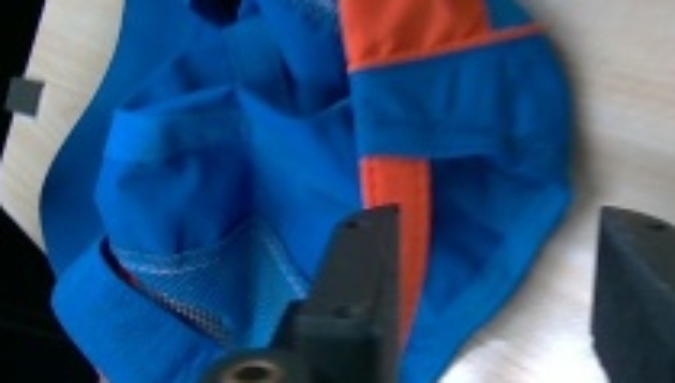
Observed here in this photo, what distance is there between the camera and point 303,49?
19.3cm

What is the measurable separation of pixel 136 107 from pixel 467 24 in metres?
0.090

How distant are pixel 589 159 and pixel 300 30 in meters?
0.085

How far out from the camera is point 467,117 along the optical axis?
0.152 metres

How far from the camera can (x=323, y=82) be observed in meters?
0.192

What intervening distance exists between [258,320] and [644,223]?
0.505 ft

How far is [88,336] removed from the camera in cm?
23.1

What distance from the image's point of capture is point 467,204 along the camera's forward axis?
159mm

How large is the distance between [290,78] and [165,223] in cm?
5.2

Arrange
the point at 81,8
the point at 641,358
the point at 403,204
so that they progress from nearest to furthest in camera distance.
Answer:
the point at 641,358 < the point at 403,204 < the point at 81,8

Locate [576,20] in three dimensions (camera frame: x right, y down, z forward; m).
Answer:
(0.059, -0.042, 0.167)

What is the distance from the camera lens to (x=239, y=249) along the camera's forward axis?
0.696ft

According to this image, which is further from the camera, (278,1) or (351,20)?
(278,1)

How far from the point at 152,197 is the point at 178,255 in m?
0.019

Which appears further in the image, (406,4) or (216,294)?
(216,294)

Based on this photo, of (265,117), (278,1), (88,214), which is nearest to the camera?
(265,117)

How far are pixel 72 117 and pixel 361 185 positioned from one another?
0.858 ft

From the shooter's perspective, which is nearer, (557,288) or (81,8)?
(557,288)

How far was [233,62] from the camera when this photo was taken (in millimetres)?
204

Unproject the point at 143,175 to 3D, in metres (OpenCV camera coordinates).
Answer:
(-0.049, -0.004, 0.190)

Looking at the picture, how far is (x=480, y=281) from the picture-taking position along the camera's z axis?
15.7cm

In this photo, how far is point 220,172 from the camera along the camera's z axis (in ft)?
0.638

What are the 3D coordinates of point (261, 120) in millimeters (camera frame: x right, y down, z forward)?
(-18, -17, 176)
